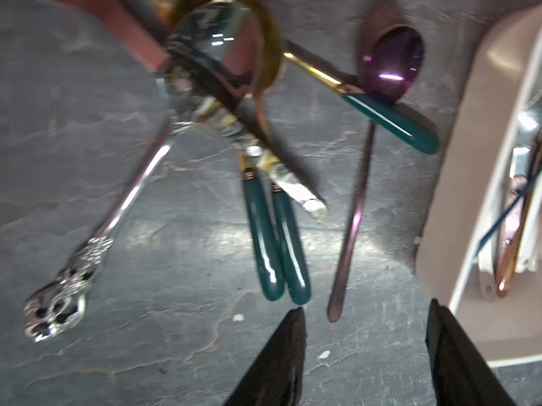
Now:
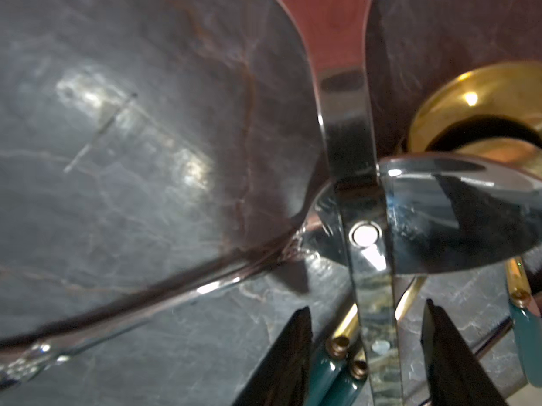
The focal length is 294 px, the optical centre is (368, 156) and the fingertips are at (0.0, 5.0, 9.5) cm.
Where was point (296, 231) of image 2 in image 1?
[168, 115]
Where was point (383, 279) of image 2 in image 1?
[216, 105]
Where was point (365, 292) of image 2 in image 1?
[209, 119]
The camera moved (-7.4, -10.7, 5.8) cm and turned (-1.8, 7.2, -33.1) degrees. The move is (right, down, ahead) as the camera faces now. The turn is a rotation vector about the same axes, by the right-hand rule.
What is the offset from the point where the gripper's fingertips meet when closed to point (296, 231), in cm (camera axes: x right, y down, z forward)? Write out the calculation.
In image 1: (168, 115)
Lens distortion: small
Without the rotation = (168, 115) rotated by (1.8, -7.2, 33.1) degrees = (174, -23)
Disparity in y = -23 - 231 = -254 px
Pixels from centre = -23 - 156 = -179 px
Depth = (focal length * move down - pixels from centre * move ahead) / disparity = (294 * (-10.7) - (-179) * 5.8) / (-254) = (-3145.8 - (-1038.2)) / (-254) = -2107.6 / (-254) = 8.3 cm
Right of the camera = (x - centre x) * depth / focal length = (296 - 368) * 8.3 / 294 = -2.0 cm
Down from the camera = (y - centre y) * depth / focal length = (231 - 156) * 8.3 / 294 = 2.1 cm
Offset = (right, down, depth) - fingertips = (-2.0, 2.1, 8.3) - (0.0, 5.0, 9.5) = (-2.0, -2.9, -1.2) cm
Would closing now pinch that exact spot? no
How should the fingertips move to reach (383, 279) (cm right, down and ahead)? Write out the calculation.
In image 1: (216, 105)
Lens distortion: small
Without the rotation = (216, 105) rotated by (1.8, -7.2, 33.1) degrees = (227, 0)
Disparity in y = 0 - 279 = -279 px
Pixels from centre = 0 - 156 = -156 px
Depth = (focal length * move down - pixels from centre * move ahead) / disparity = (294 * (-10.7) - (-156) * 5.8) / (-279) = (-3145.8 - (-904.8)) / (-279) = -2241 / (-279) = 8.0 cm
Right of the camera: about 0.4 cm
Down from the camera: about 3.2 cm
Offset = (right, down, depth) - fingertips = (0.4, 3.2, 8.0) - (0.0, 5.0, 9.5) = (0.4, -1.8, -1.5) cm
Would closing now pinch that exact spot? no
